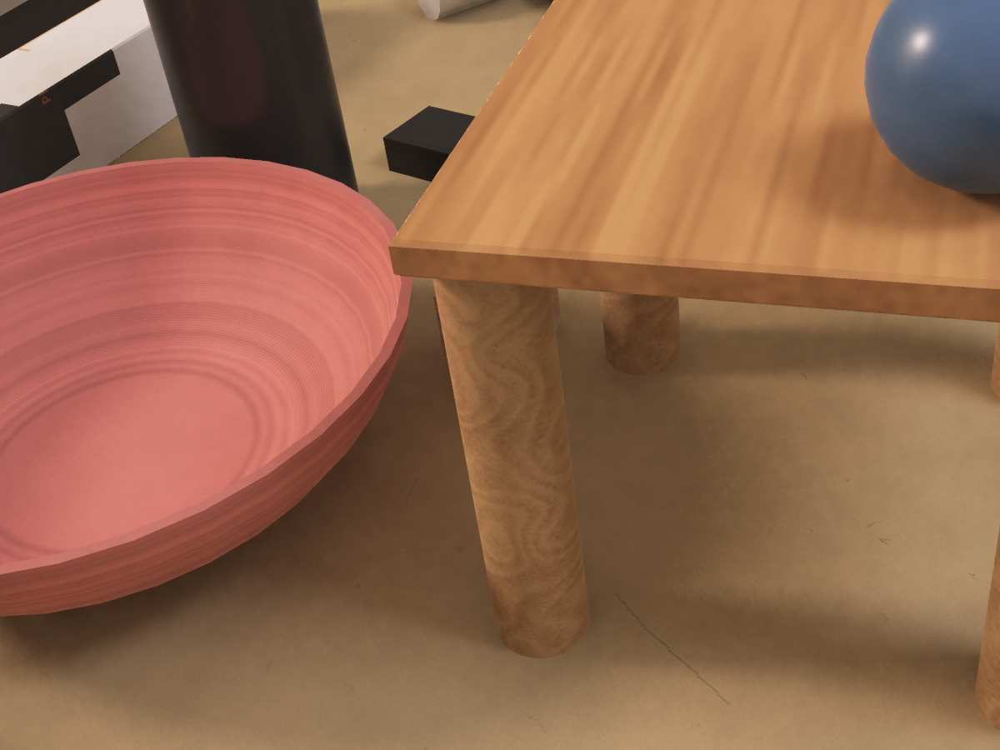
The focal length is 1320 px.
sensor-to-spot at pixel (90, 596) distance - 291 millimetres
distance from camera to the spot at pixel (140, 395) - 394 millimetres
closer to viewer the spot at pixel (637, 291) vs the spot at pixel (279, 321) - the spot at pixel (637, 291)
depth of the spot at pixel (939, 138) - 207 millimetres
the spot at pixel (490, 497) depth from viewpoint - 273 millimetres
